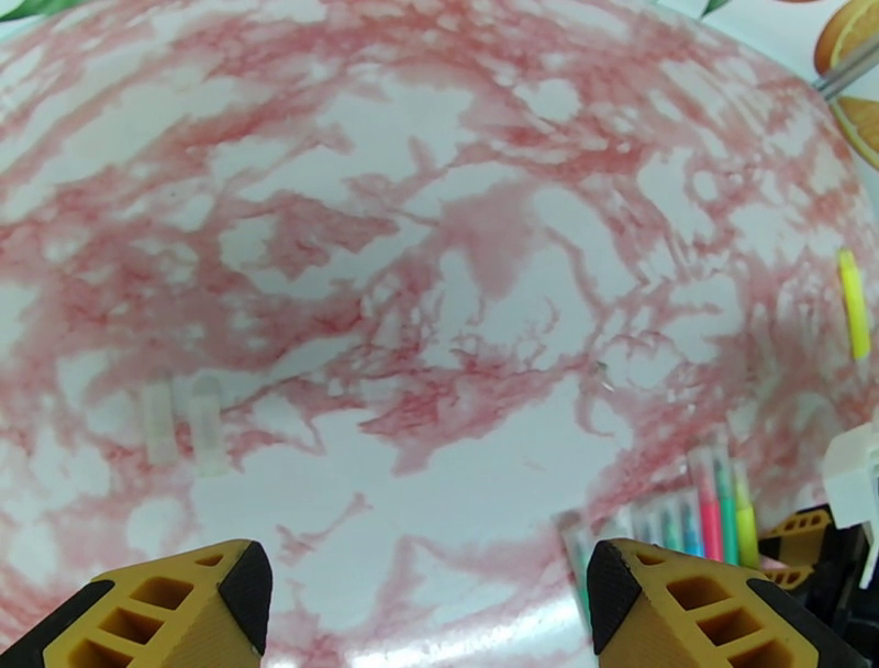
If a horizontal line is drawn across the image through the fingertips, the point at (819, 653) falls below it.
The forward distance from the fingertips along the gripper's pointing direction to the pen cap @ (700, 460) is 4.9 inches.
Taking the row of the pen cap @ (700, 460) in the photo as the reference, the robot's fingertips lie below it.
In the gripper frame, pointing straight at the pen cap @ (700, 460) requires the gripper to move down.
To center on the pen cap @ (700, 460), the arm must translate right.
